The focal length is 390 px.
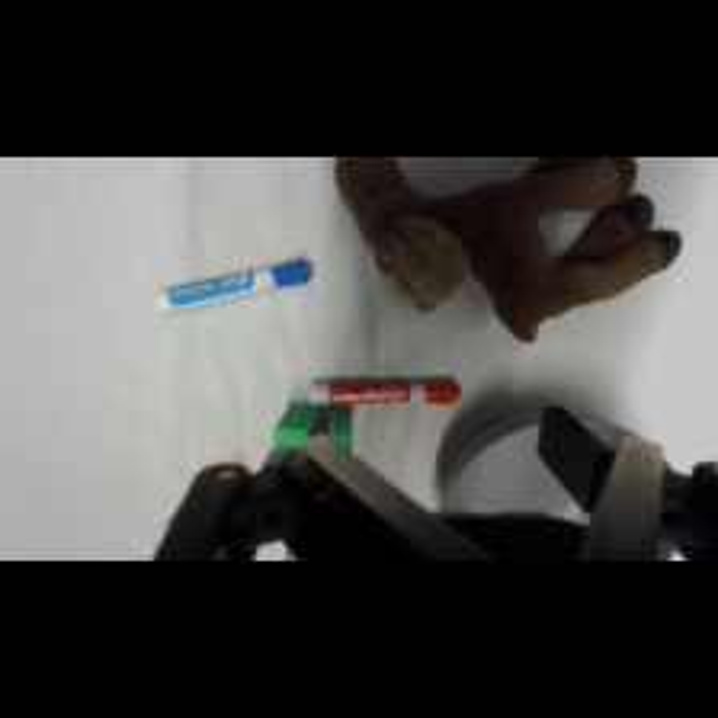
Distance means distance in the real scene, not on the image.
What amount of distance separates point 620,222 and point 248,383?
0.309 m

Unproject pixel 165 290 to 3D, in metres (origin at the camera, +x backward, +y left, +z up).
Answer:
(-0.307, 0.154, 0.059)

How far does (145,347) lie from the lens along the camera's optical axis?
12.98 inches

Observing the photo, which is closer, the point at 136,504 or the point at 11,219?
the point at 11,219

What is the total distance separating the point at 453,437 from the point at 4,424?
40.7 centimetres

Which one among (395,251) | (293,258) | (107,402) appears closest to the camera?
(395,251)

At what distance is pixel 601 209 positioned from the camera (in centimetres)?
28.0

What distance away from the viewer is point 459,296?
1.010 feet

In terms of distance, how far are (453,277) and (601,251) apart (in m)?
0.113

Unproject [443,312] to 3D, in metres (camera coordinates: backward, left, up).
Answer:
(-0.311, -0.067, 0.041)

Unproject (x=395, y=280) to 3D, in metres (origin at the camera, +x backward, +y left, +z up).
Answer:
(-0.282, -0.026, 0.061)

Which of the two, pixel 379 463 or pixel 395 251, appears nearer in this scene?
pixel 395 251

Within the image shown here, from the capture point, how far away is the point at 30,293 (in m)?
0.321

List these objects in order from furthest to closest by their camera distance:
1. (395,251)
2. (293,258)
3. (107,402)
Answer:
(107,402)
(293,258)
(395,251)

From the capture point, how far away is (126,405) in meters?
0.344

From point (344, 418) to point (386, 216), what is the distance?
0.523 ft

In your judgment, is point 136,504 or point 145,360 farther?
point 136,504

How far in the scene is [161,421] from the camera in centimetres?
34.7

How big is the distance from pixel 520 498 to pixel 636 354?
15.5cm

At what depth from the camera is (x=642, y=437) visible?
333 mm

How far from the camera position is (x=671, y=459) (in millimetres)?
337

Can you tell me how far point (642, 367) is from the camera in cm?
31.7

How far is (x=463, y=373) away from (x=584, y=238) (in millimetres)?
134
